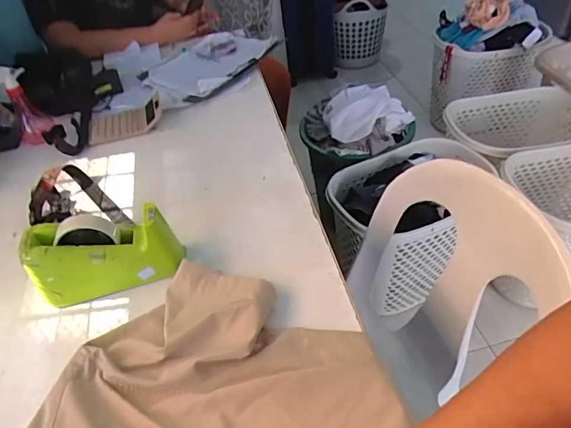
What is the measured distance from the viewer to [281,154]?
0.834 meters

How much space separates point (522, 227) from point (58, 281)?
27.40 inches

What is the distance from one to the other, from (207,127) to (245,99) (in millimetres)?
127

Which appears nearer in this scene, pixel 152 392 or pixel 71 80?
pixel 152 392

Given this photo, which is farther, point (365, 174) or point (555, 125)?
point (555, 125)

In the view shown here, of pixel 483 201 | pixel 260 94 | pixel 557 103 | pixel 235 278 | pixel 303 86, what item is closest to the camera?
pixel 235 278

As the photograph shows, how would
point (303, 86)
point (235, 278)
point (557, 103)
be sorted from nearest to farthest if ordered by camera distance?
1. point (235, 278)
2. point (557, 103)
3. point (303, 86)

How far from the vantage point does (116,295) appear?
63.8cm

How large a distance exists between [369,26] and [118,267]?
6.854 feet

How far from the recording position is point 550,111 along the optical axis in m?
1.474

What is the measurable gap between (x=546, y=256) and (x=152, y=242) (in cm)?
61.3

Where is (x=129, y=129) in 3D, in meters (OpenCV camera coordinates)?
(-0.334, -0.181, 0.948)

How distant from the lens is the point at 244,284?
59.5 centimetres

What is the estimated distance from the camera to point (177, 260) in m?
0.654

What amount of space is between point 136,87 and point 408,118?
784 mm

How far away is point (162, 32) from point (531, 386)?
1195mm

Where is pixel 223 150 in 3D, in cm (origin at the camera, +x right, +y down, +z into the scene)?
(-12.3, -12.6, 87.6)

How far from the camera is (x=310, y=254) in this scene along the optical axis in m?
0.663

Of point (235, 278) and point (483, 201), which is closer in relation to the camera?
point (235, 278)

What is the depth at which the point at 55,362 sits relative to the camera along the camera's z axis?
1.881ft

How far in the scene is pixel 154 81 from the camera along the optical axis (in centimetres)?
108.2

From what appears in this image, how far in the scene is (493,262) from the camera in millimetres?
726

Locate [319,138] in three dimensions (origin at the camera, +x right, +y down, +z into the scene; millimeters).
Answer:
(102, -228, 1334)
